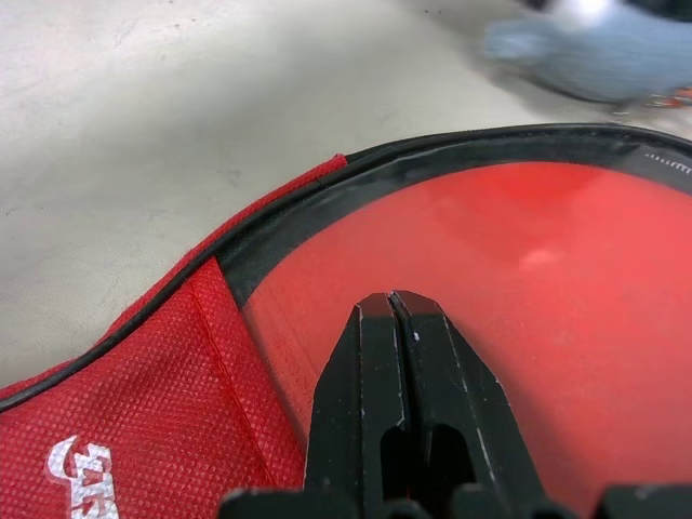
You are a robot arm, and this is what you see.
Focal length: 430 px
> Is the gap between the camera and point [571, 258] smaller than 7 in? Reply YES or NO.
YES
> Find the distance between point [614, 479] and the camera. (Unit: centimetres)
8.4 cm
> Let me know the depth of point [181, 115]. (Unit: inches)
6.9 in
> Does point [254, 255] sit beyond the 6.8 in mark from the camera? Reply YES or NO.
NO
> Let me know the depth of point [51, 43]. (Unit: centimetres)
20.3 cm
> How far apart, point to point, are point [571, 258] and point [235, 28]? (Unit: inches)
7.5 in
